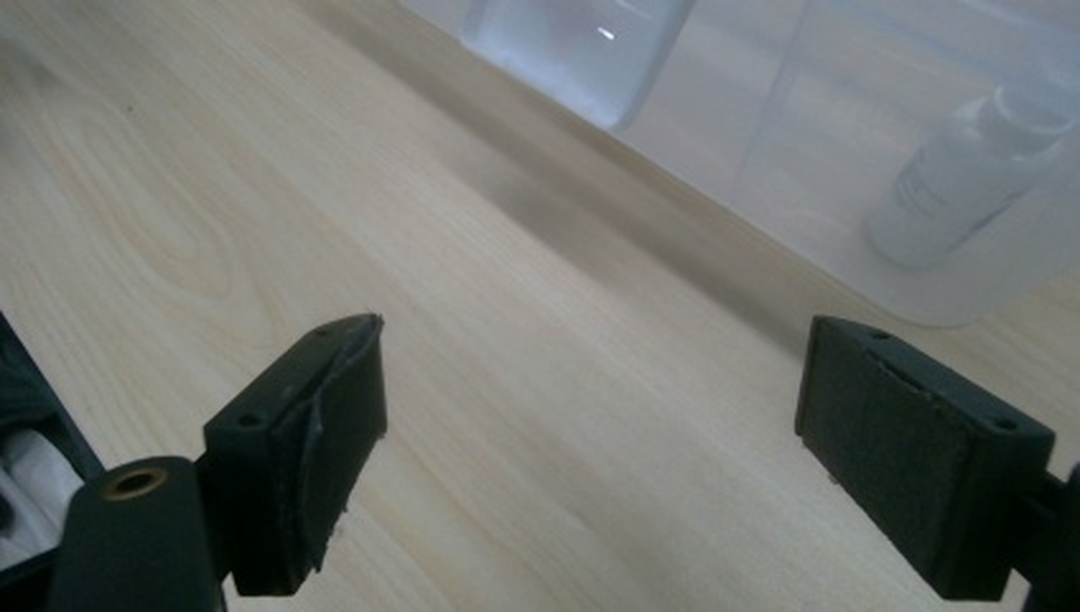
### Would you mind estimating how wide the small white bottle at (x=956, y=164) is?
2.9 cm.

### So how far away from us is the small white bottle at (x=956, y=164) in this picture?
16.0 cm.

